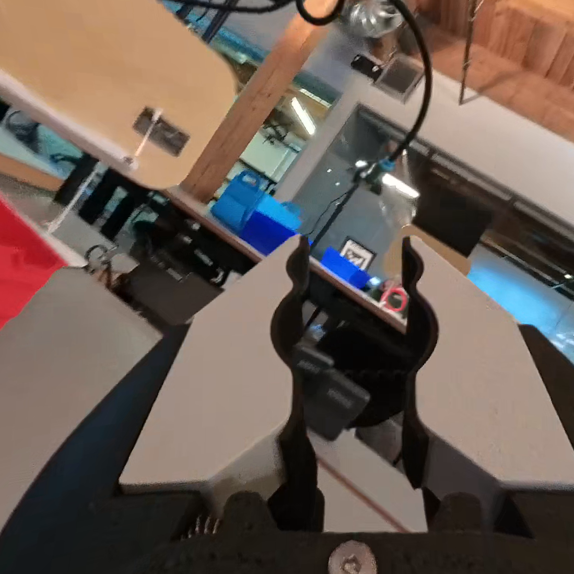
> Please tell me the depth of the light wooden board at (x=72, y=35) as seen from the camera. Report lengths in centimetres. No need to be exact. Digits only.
59
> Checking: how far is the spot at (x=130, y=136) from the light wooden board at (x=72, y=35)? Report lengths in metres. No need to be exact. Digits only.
0.13
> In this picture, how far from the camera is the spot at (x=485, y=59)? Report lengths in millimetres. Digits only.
3667
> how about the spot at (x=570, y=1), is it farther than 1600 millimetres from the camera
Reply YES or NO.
YES
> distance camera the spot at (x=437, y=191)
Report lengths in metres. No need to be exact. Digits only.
1.59
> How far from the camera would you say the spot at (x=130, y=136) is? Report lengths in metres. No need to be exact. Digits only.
0.63
